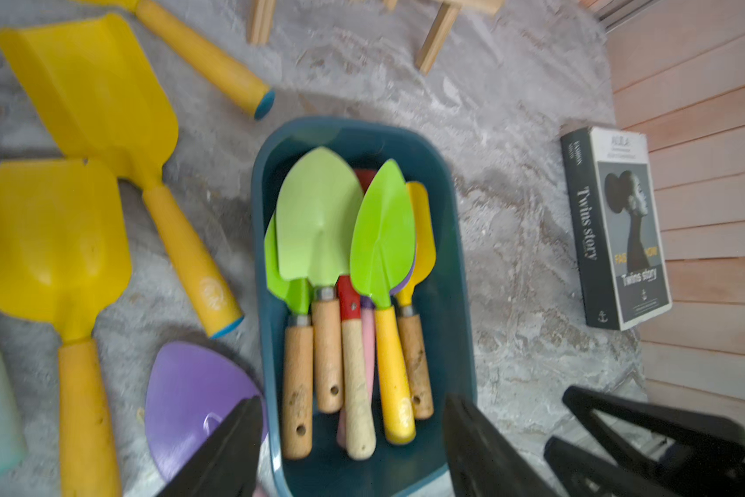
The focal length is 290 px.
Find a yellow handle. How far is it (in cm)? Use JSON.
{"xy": [204, 284], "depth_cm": 18.6}
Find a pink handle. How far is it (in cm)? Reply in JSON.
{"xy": [367, 313], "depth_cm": 24.5}
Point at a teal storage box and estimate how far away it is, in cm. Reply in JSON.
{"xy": [400, 468], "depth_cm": 21.0}
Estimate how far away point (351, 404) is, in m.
0.214
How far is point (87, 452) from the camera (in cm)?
15.7
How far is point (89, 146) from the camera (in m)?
0.177
